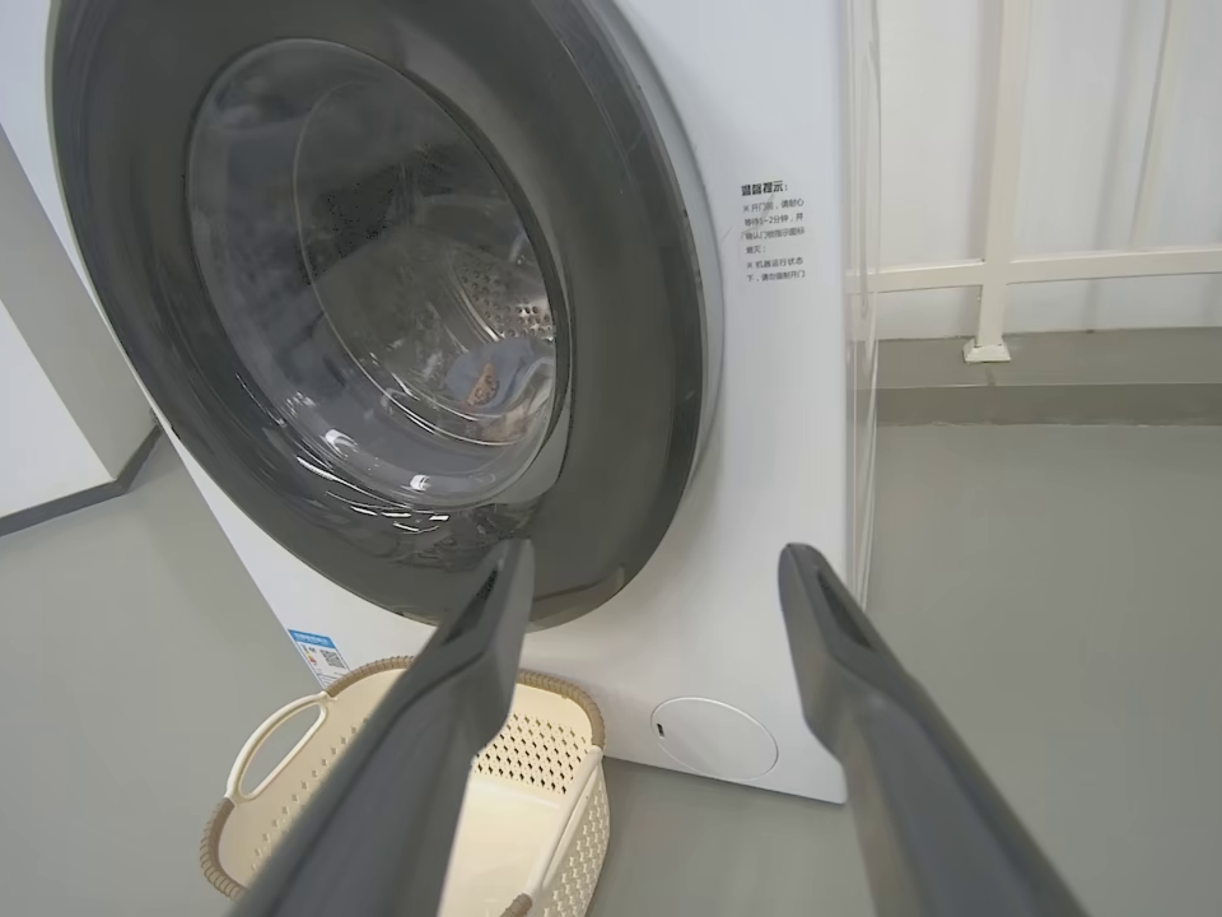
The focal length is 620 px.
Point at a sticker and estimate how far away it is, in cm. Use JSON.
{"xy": [770, 205], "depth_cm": 29.0}
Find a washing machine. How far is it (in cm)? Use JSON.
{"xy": [379, 307], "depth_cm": 50.8}
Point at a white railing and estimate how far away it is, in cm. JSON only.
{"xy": [997, 271], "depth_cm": 94.8}
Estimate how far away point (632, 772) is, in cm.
56.3
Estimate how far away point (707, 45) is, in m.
0.27
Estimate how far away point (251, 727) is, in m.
0.70
